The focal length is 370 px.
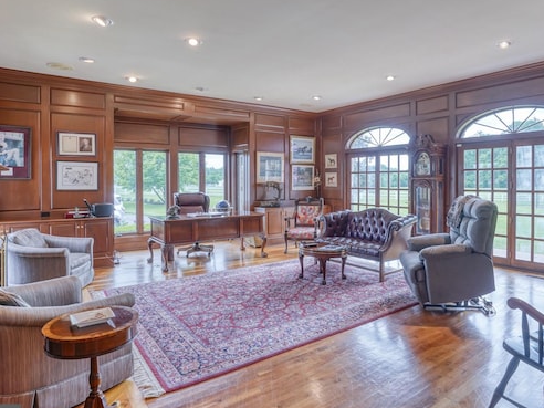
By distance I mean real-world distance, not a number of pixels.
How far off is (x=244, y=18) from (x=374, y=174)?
452cm

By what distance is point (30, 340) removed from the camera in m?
2.14

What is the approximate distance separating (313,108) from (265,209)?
8.08 feet

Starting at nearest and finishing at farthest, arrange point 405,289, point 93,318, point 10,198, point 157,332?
1. point 93,318
2. point 157,332
3. point 405,289
4. point 10,198

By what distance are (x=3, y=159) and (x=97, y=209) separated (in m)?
1.40

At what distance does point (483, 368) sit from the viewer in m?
2.56

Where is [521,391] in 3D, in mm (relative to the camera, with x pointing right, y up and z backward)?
(1594, -1199, -2287)

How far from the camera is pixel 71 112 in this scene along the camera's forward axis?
599cm

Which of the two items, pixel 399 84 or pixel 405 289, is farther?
pixel 399 84

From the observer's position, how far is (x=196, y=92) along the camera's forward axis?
22.0 feet

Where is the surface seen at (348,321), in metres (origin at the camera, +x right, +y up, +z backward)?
(0.74, -1.12, -3.52)

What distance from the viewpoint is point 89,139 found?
20.1 feet

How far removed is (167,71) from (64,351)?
4.46m

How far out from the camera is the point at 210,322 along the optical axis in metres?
3.60

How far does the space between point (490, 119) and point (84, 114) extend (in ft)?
20.9

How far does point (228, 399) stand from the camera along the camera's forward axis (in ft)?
7.73

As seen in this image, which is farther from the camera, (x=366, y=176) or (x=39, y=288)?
(x=366, y=176)

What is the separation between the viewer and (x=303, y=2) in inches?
127

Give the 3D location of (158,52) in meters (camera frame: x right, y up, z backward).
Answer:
(-1.39, 1.87, -4.63)

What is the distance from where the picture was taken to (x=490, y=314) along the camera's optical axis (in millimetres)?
3532

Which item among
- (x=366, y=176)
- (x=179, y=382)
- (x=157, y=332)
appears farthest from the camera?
(x=366, y=176)

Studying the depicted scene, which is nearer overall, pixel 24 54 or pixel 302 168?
pixel 24 54

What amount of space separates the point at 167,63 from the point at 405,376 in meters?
4.62
